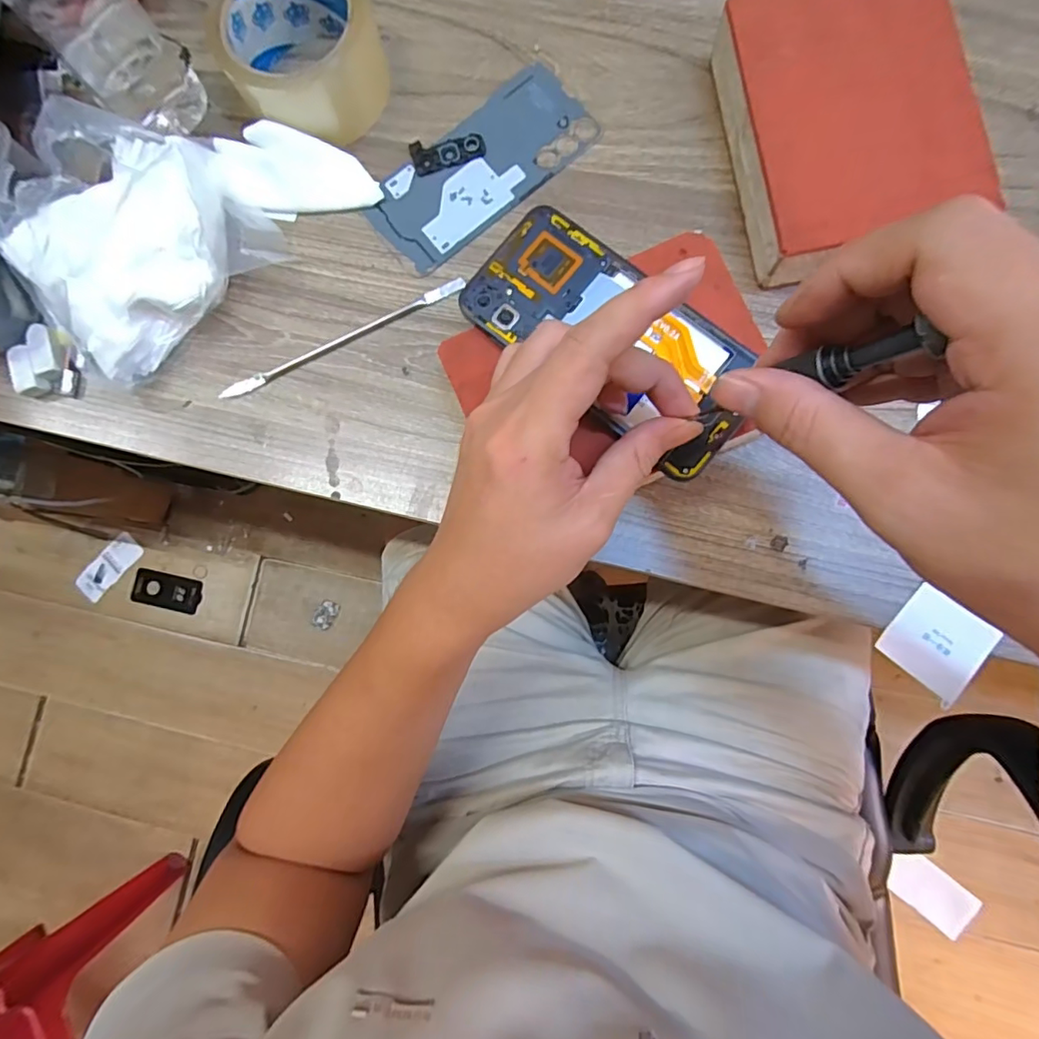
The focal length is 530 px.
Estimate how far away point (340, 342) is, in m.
0.337
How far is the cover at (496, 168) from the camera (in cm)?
34.5
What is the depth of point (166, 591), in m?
1.107
